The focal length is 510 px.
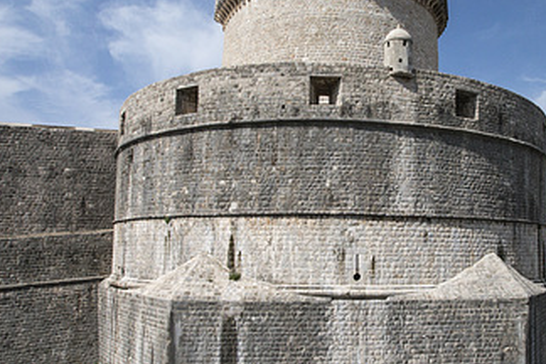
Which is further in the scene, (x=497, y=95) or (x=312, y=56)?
(x=312, y=56)

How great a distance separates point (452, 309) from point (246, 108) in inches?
271

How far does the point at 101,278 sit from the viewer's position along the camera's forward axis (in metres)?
16.6

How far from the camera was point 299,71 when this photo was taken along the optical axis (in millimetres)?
12543

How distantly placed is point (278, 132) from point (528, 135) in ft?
23.9

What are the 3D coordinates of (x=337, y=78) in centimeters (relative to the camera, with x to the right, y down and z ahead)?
(163, -254, 1248)

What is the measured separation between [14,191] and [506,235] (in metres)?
15.6

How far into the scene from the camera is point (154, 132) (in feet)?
47.2

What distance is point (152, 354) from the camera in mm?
11988

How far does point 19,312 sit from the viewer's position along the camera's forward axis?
15297 mm

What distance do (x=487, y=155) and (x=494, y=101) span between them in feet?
4.98

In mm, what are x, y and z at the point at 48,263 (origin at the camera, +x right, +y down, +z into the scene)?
(-6471, 2436, 15992)

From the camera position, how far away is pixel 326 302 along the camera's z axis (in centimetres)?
1126

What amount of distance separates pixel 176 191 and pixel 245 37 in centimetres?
630

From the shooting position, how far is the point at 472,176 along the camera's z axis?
41.0ft

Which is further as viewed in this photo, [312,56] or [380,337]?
[312,56]

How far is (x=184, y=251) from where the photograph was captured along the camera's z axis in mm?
13172

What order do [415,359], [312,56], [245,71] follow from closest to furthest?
[415,359]
[245,71]
[312,56]

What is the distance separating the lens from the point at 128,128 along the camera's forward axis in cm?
1573

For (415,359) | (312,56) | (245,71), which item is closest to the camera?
(415,359)

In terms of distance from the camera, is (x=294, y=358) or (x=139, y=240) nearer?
(x=294, y=358)

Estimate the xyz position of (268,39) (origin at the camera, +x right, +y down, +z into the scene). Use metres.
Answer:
(-0.04, -4.49, 16.52)

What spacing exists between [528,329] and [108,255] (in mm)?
12694
